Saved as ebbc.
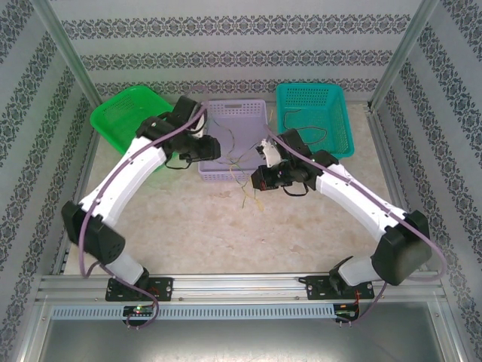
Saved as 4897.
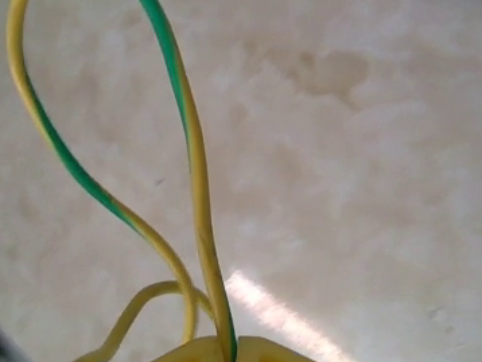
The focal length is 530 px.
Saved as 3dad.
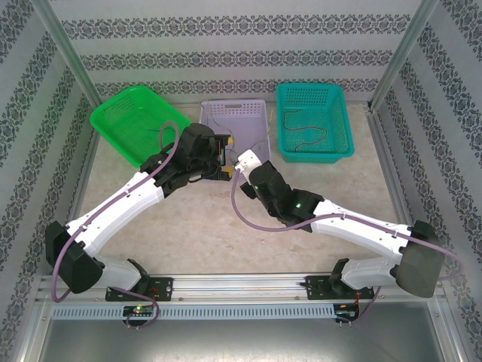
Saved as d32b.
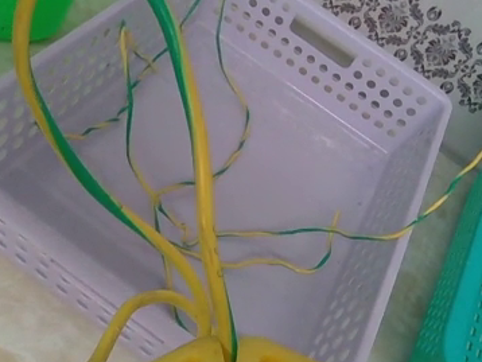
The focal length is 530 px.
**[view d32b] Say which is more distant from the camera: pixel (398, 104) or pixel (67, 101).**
Between pixel (398, 104) and pixel (67, 101), the one lying at greater depth is pixel (398, 104).

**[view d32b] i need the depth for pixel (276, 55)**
From the lens, pixel (276, 55) is about 511 millimetres away.

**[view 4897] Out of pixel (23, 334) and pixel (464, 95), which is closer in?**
The nearer to the camera, of pixel (23, 334) and pixel (464, 95), is pixel (464, 95).

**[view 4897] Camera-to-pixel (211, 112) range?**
Seen from the camera, pixel (211, 112) lies at a depth of 312 millimetres.

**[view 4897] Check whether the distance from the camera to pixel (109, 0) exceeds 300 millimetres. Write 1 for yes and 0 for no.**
1

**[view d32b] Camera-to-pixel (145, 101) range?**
From where the picture was taken, pixel (145, 101) is about 436 millimetres away.

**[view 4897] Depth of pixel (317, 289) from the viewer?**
The photo places pixel (317, 289) at a depth of 277 millimetres.

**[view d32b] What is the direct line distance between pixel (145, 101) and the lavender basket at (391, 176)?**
The vector from pixel (145, 101) to the lavender basket at (391, 176) has a length of 219 millimetres.

